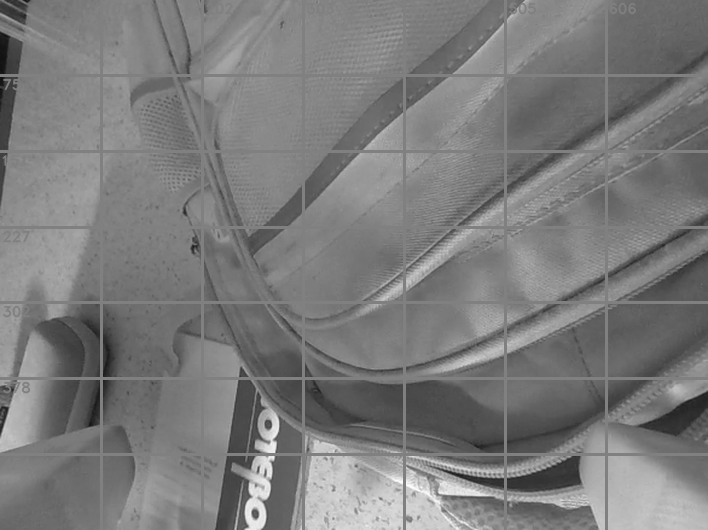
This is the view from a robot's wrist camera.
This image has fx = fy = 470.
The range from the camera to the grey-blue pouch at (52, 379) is 36 cm.
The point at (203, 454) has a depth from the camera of 31 cm.
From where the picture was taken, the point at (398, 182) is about 16 cm away.
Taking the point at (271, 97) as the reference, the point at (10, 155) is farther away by 36 cm.
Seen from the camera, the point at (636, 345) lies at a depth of 14 cm.
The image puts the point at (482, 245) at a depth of 15 cm.
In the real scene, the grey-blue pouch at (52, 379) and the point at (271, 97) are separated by 30 cm, point to point.
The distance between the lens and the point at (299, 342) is 22 cm.
